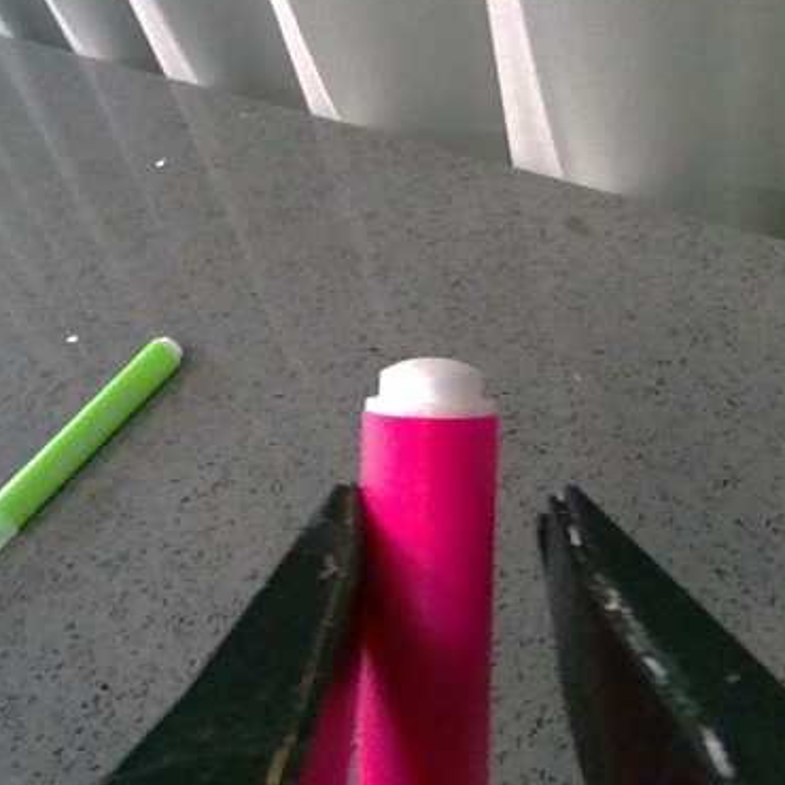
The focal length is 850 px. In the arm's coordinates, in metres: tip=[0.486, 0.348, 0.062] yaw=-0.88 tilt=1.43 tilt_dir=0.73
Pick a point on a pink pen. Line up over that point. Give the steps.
Pink pen: pixel (431, 425)
Where the gripper would land: (434, 509)
Gap right in the image ≈ 0.003 m
Gap up in the image ≈ -0.003 m
Image right, in the arm's axes = (cos(yaw), sin(yaw)) = (cos(-0.88), sin(-0.88)) = (0.637, -0.771)
Image up, in the arm's axes = (-sin(yaw), cos(yaw)) = (0.771, 0.637)
Move = gap right × image right + gap up × image up = 0.003 × (0.637, -0.771) + (-0.003) × (0.771, 0.637) = (0.000, -0.004) m
New position = tip + move = (0.486, 0.348) + (0.000, -0.004) = (0.486, 0.344) m
Distance to move = √(0.000² + (-0.004)²) = 0.004 m
Lined up before moving (within 0.02 m)? 0.004 < 0.02, so yes
